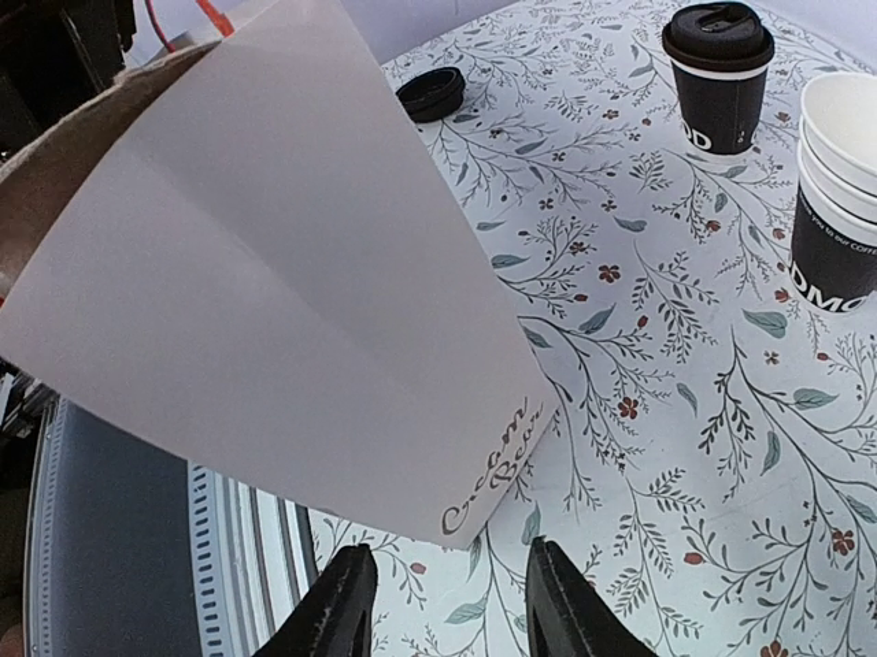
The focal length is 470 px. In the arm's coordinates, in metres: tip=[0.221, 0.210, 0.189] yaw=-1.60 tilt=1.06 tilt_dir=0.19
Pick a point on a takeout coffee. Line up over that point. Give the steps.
Takeout coffee: at (720, 69)
Where the gripper would land: (563, 576)
Offset right in the picture ≈ 0.180 m
Offset up in the picture ≈ 0.273 m
Picture right, in the arm's axes = (cos(yaw), sin(yaw)) = (cos(-1.60), sin(-1.60)) = (-0.029, -1.000)
Picture up, in the arm's axes = (-sin(yaw), cos(yaw)) = (1.000, -0.029)
Move = offset right * picture right + offset up * picture up = 0.180 * (-0.029, -1.000) + 0.273 * (1.000, -0.029) = (0.268, -0.188) m
New position = tip + move = (0.221, 0.210) + (0.268, -0.188) = (0.489, 0.022) m
Distance to move = sqrt(0.268^2 + (-0.188)^2) = 0.327 m
Lined up already (within 0.02 m)? 0.327 >= 0.02, so no
